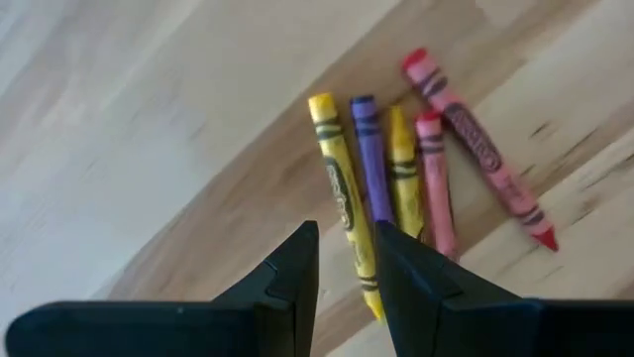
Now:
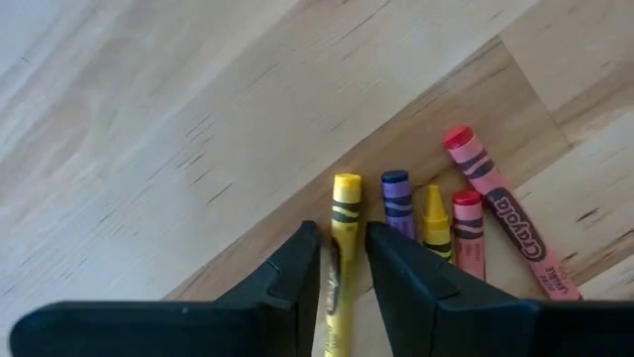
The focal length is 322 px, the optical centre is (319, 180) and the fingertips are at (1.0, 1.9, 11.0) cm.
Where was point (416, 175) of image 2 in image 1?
[381, 97]
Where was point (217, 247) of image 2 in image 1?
[201, 181]
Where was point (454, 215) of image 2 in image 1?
[416, 133]
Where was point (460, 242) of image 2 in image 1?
[423, 158]
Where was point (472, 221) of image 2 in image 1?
[432, 136]
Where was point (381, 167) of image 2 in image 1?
[349, 89]
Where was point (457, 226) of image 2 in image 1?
[420, 144]
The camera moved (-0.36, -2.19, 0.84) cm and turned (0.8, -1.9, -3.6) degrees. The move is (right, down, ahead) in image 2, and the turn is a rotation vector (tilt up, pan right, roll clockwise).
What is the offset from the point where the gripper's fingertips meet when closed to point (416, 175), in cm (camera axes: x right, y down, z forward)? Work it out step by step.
Same point in image 1: (381, 97)
Lens distortion: small
With the camera's turn undone = (381, 97) rotated by (-0.8, 1.9, 3.6) degrees = (397, 106)
Parallax in y = 106 - 175 = -69 px
Pixels from centre = 106 - 180 = -74 px
Depth = (focal length · move down - pixels from centre · move ahead) / parallax = (322 · (-2.19) - (-74) · 0.84) / (-69) = (-705.18 - (-62.16)) / (-69) = -643.02 / (-69) = 9.3 cm
Right of the camera = (x - centre x) · depth / focal length = (416 - 319) · 9.3 / 322 = 2.8 cm
Down from the camera = (y - centre y) · depth / focal length = (175 - 180) · 9.3 / 322 = -0.1 cm
Offset = (right, down, depth) - fingertips = (2.8, -0.1, 9.3) - (1.0, 1.9, 11.0) = (1.8, -2.0, -1.7) cm
Between the fingers? no
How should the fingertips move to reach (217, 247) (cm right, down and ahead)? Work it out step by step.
Same point in image 1: (201, 181)
Lens distortion: small
With the camera's turn undone = (201, 181) rotated by (-0.8, 1.9, 3.6) degrees = (213, 178)
Parallax in y = 178 - 247 = -69 px
Pixels from centre = 178 - 180 = -2 px
Depth = (focal length · move down - pixels from centre · move ahead) / parallax = (322 · (-2.19) - (-2) · 0.84) / (-69) = (-705.18 - (-1.68)) / (-69) = -703.5 / (-69) = 10.2 cm
Right of the camera = (x - centre x) · depth / focal length = (217 - 319) · 10.2 / 322 = -3.2 cm
Down from the camera = (y - centre y) · depth / focal length = (247 - 180) · 10.2 / 322 = 2.1 cm
Offset = (right, down, depth) - fingertips = (-3.2, 2.1, 10.2) - (1.0, 1.9, 11.0) = (-4.2, 0.2, -0.8) cm
Between the fingers? maybe
